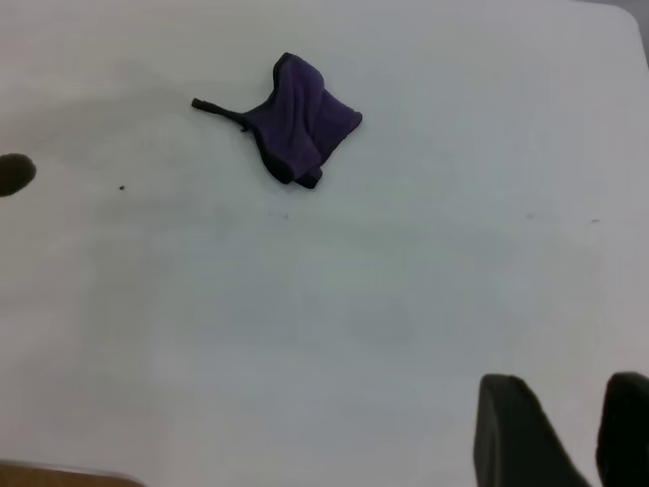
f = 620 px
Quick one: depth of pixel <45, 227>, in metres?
0.536
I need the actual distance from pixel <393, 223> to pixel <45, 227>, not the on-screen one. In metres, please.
0.303
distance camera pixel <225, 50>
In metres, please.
0.655
